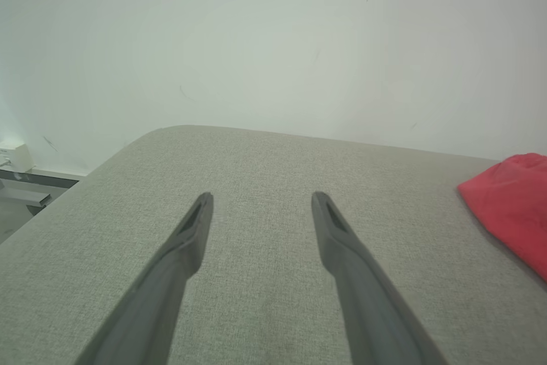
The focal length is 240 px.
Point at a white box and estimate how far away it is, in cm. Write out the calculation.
Location: (12, 154)
Opposite edges: (6, 140), (22, 172)
Size in the image = √((22 - 6)² + (172 - 140)²) = 36 px
True size ≈ 11.3 cm
Distance = focal length · true size / size in the image = 240 · 11.3 / 36 = 75.3 cm
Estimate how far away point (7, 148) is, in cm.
71.5
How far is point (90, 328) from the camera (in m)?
0.173
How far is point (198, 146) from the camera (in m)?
0.396
